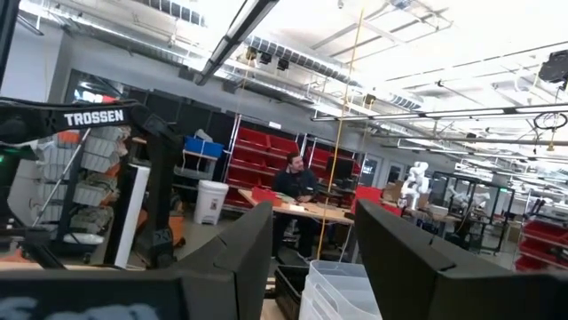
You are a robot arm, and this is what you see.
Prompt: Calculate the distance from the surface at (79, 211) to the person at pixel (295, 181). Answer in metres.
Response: 2.09 m

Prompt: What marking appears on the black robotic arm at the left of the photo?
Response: The word "TROSSEN" is printed on the arm in white letters.

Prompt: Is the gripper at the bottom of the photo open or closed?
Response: The gripper is open, with a gap between its two dark fingers.

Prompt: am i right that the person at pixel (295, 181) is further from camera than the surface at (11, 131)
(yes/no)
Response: yes

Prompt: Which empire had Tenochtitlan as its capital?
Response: Tenochtitlan was the capital of the Aztec Empire.

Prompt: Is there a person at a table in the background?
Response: Yes, a person in dark clothing is at a table in the background.

